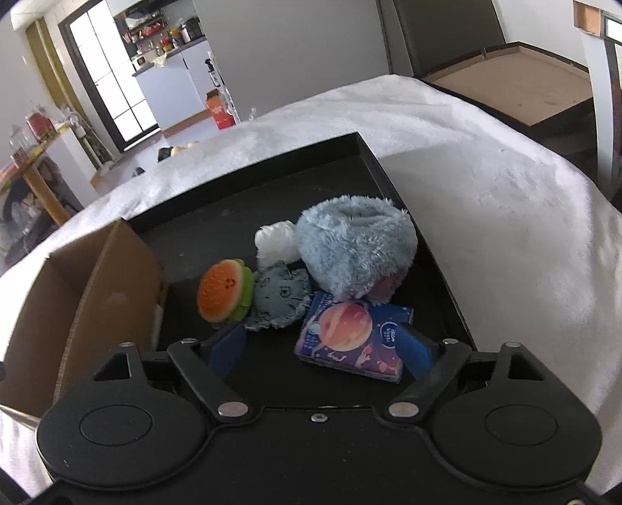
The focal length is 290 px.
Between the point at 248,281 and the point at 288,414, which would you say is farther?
the point at 248,281

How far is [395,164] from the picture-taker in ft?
1.030

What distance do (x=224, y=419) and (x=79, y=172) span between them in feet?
6.410

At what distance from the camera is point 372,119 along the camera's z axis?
40.6 cm

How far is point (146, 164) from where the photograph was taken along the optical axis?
187.4cm

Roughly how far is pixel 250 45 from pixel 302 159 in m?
1.177

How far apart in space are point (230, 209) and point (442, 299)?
25.4 centimetres

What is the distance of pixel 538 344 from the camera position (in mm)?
142

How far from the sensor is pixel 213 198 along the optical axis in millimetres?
343

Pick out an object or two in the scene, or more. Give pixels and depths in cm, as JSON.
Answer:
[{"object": "burger", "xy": [223, 291], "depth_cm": 20.6}, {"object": "orange planet", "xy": [354, 336], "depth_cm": 16.9}, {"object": "small grey-blue plush disc", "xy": [280, 297], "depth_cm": 20.3}, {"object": "large fluffy pale-blue plush", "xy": [356, 246], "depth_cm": 16.6}, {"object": "crumpled white soft ball", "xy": [274, 243], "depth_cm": 23.4}, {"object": "shallow black tray", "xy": [350, 174], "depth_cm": 31.0}]

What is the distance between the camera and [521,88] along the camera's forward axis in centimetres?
38.8

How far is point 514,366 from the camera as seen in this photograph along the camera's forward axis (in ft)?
0.238

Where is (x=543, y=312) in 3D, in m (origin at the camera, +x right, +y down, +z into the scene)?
(0.154, 0.040, 0.153)

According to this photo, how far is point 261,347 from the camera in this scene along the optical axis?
197 millimetres

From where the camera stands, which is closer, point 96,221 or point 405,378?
point 405,378

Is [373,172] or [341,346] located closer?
[341,346]

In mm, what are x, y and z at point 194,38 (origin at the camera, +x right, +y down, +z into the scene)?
(-1073, -1856, 1780)

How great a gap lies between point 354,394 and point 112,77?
3.223 m
